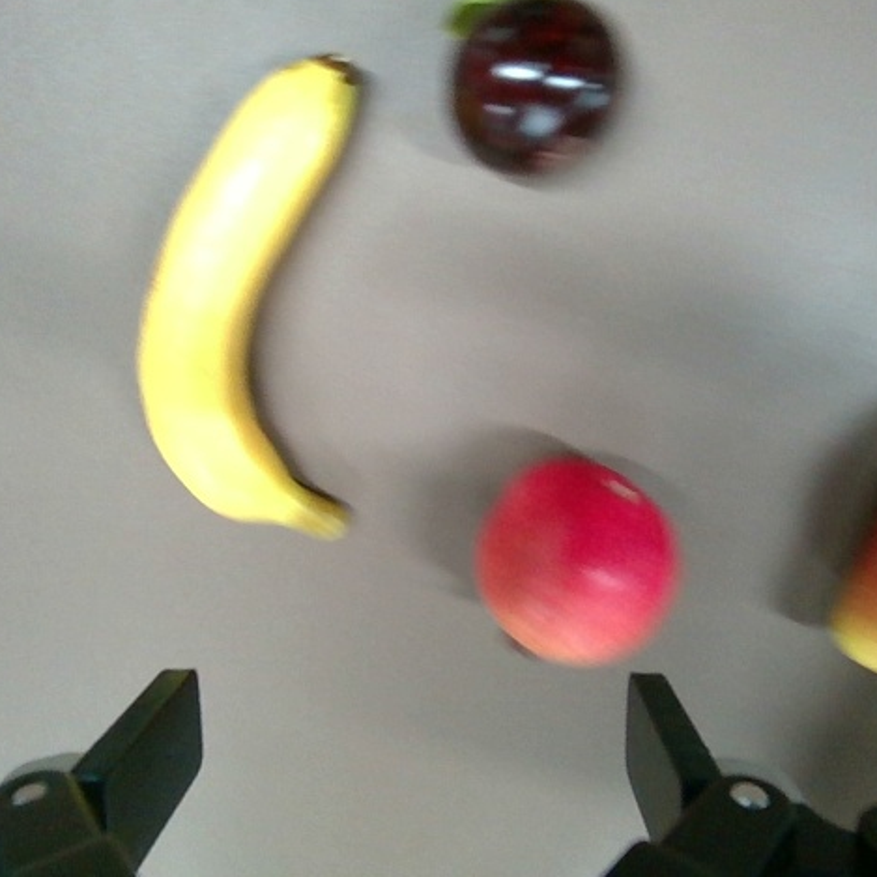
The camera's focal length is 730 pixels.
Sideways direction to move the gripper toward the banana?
left
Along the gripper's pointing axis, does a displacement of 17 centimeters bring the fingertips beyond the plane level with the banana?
Yes
